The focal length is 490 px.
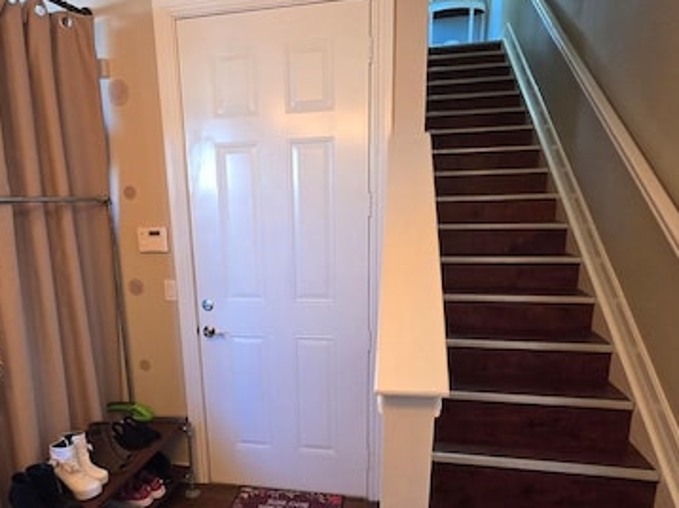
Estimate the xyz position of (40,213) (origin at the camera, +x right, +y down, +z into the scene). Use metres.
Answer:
(-1.15, -0.15, 1.79)

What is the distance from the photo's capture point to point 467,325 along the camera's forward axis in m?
2.12

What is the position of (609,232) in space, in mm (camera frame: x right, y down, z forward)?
(1112, -70, 2197)

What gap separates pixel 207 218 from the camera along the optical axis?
7.38ft

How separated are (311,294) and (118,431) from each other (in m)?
1.05

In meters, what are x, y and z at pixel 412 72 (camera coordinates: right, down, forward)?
(0.28, -0.71, 2.12)

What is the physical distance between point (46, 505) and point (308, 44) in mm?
2031

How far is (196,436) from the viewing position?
2347mm

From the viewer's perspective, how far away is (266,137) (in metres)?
2.19

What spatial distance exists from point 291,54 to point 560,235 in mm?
1495

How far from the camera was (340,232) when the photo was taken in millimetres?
2195

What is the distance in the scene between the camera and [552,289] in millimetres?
2309

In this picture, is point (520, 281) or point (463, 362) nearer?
point (463, 362)

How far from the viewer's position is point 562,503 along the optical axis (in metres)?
1.62

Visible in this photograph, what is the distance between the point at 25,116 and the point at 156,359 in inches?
48.3

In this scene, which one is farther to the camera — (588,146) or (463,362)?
(588,146)

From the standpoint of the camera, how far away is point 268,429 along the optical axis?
2321mm

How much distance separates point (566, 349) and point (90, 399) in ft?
6.55

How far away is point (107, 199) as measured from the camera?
7.26 ft

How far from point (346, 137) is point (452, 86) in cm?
192
